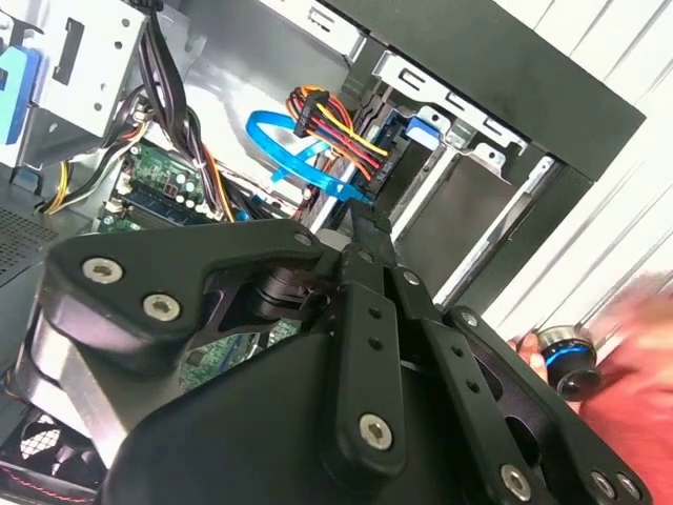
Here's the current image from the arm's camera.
[INFO] the black knob length: 78 mm.
[INFO] depth to the black knob: 421 mm.
